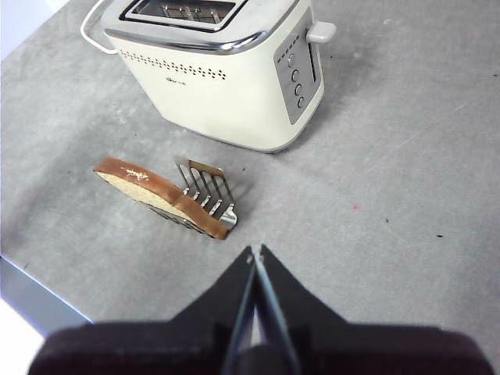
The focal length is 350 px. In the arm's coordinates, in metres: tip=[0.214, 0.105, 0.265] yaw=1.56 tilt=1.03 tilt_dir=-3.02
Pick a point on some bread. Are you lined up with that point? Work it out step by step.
Bread: pixel (144, 187)
Going straight down, the gripper lands: below the picture
Error right in the picture ≈ -0.126 m
Error up in the picture ≈ 0.138 m
Picture right, in the arm's axes = (cos(yaw), sin(yaw)) = (cos(1.56), sin(1.56)) = (0.011, 1.000)
Picture up, in the arm's axes = (-sin(yaw), cos(yaw)) = (-1.000, 0.011)
Move = error right · picture right + error up · picture up = -0.126 · (0.011, 1.000) + 0.138 · (-1.000, 0.011) = (-0.139, -0.124) m
New position = tip + move = (0.214, 0.105) + (-0.139, -0.124) = (0.075, -0.019) m
Distance to move = √((-0.139)² + (-0.124)²) = 0.186 m
Lined up (within 0.02 m)? 0.186 ≥ 0.02, so no
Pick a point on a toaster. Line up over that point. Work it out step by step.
Toaster: pixel (228, 69)
Going straight down, the gripper lands: below the picture
Error right in the picture ≈ -0.049 m
Error up in the picture ≈ 0.255 m
Picture right, in the arm's axes = (cos(yaw), sin(yaw)) = (cos(1.56), sin(1.56)) = (0.011, 1.000)
Picture up, in the arm's axes = (-sin(yaw), cos(yaw)) = (-1.000, 0.011)
Move = error right · picture right + error up · picture up = -0.049 · (0.011, 1.000) + 0.255 · (-1.000, 0.011) = (-0.256, -0.046) m
New position = tip + move = (0.214, 0.105) + (-0.256, -0.046) = (-0.042, 0.059) m
Distance to move = √((-0.256)² + (-0.046)²) = 0.260 m
Lined up to begin with (within 0.02 m)? 0.260 ≥ 0.02, so no
